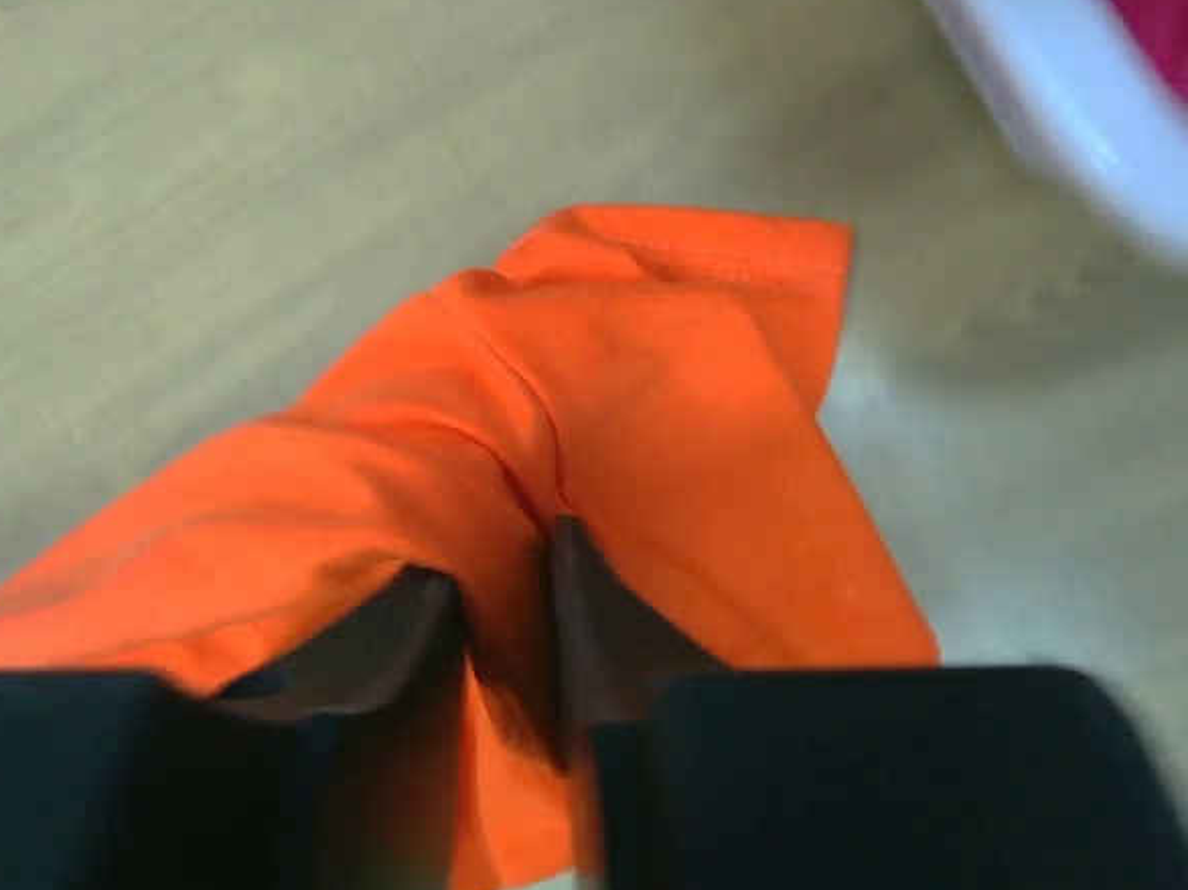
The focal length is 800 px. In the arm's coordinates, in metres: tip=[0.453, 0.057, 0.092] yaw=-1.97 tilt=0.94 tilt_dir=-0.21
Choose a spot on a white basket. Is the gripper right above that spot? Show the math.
White basket: pixel (1077, 102)
Going straight down, the gripper lands at: (587, 514)
Gap right in the image ≈ 0.085 m
Gap up in the image ≈ 0.059 m
Image right, in the arm's axes = (cos(yaw), sin(yaw)) = (cos(-1.97), sin(-1.97)) = (-0.389, -0.921)
Image up, in the arm's axes = (-sin(yaw), cos(yaw)) = (0.921, -0.389)
Move = gap right × image right + gap up × image up = 0.085 × (-0.389, -0.921) + 0.059 × (0.921, -0.389) = (0.021, -0.101) m
New position = tip + move = (0.453, 0.057) + (0.021, -0.101) = (0.474, -0.044) m
Length of the move = √(0.021² + (-0.101)²) = 0.103 m
Lined up (within 0.02 m)? 0.103 ≥ 0.02, so no
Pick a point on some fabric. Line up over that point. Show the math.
Fabric: pixel (627, 378)
Going straight down, the gripper lands at: (587, 514)
Gap right in the image ≈ 0.019 m
Gap up in the image ≈ 0.032 m
Image right, in the arm's axes = (cos(yaw), sin(yaw)) = (cos(-1.97), sin(-1.97)) = (-0.389, -0.921)
Image up, in the arm's axes = (-sin(yaw), cos(yaw)) = (0.921, -0.389)
Move = gap right × image right + gap up × image up = 0.019 × (-0.389, -0.921) + 0.032 × (0.921, -0.389) = (0.022, -0.030) m
New position = tip + move = (0.453, 0.057) + (0.022, -0.030) = (0.475, 0.027) m
Length of the move = √(0.022² + (-0.030)²) = 0.037 m
Lined up before the move (within 0.02 m)? 0.037 ≥ 0.02, so no
